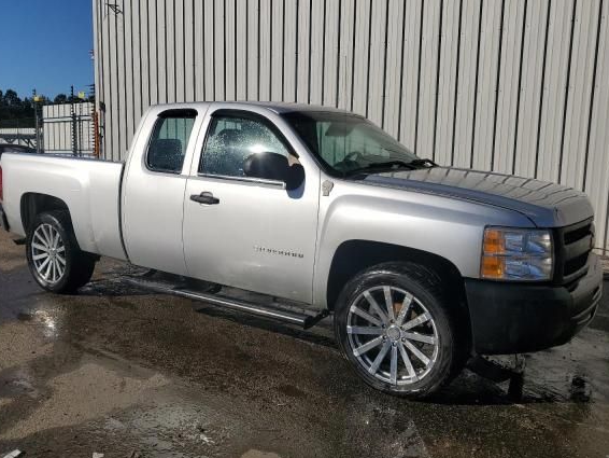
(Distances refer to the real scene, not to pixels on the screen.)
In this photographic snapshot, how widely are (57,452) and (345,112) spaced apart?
351 cm

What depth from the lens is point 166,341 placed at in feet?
15.7

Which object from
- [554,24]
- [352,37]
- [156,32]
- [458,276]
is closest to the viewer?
[458,276]

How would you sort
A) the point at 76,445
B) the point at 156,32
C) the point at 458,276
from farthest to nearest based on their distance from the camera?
the point at 156,32 → the point at 458,276 → the point at 76,445

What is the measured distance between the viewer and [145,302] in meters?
5.97

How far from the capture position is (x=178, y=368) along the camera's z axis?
166 inches

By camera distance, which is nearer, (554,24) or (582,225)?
(582,225)

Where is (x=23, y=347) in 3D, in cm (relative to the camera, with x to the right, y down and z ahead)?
(-217, 91, 459)

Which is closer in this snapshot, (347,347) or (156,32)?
(347,347)

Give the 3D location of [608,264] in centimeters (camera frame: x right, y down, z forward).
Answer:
(385, 45, 767)

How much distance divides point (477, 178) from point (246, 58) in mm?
8000

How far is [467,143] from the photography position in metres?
8.95

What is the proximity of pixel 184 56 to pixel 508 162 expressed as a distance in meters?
7.04

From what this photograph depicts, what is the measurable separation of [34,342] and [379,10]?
733 cm

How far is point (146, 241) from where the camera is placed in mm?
5021

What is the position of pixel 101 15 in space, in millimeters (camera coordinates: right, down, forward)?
(-4803, -5042, 14247)

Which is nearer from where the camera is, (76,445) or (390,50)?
(76,445)

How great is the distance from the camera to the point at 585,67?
8.02m

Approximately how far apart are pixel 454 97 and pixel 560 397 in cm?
596

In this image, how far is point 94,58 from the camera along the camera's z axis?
14.6 m

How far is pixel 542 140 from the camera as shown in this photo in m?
8.37

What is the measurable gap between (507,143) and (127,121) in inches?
349

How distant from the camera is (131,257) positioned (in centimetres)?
521
